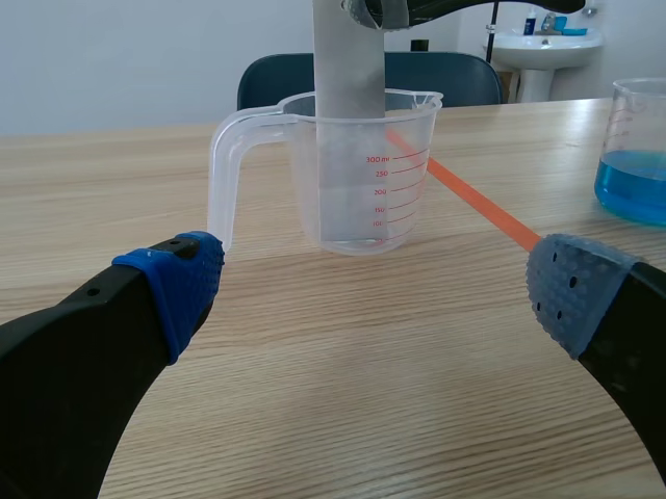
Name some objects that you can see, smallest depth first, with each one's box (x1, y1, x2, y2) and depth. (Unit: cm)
clear plastic measuring cup: [208, 90, 442, 255], 22.6 cm
clear plastic measuring cup: [595, 78, 666, 225], 28.3 cm
orange stick: [387, 131, 541, 252], 28.5 cm
dark blue chair: [237, 52, 503, 110], 71.2 cm
white sink: [493, 30, 603, 102], 164.9 cm
blue bottle: [523, 7, 537, 35], 165.6 cm
metal faucet: [535, 11, 562, 35], 166.5 cm

